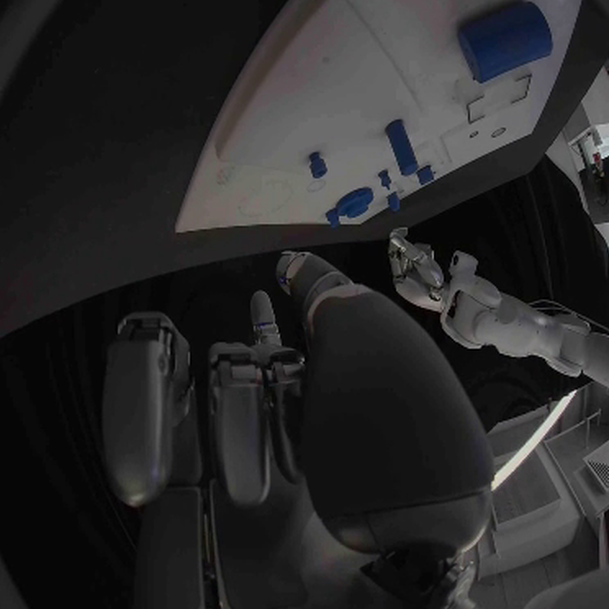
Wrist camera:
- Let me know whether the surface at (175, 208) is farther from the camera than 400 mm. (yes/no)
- no
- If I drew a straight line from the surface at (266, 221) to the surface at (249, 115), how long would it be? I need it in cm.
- 18.5 cm
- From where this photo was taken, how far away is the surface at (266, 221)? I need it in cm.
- 29.1 cm
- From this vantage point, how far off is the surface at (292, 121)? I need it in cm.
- 12.5 cm
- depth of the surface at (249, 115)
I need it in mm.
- 108 mm
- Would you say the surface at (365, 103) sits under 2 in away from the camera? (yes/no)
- no
